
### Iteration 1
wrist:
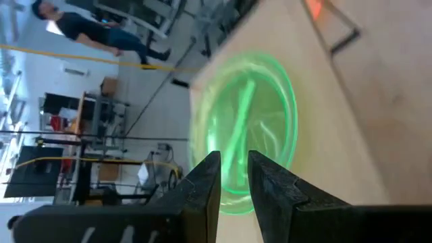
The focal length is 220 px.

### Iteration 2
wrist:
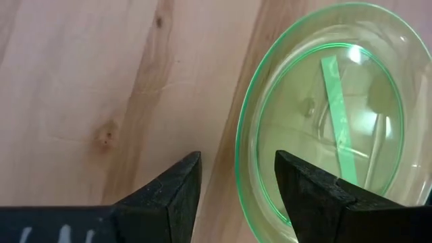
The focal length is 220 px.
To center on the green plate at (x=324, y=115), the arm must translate right.
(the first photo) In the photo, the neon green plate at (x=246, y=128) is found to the right of the gripper.
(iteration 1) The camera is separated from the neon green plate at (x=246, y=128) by 0.21 m.
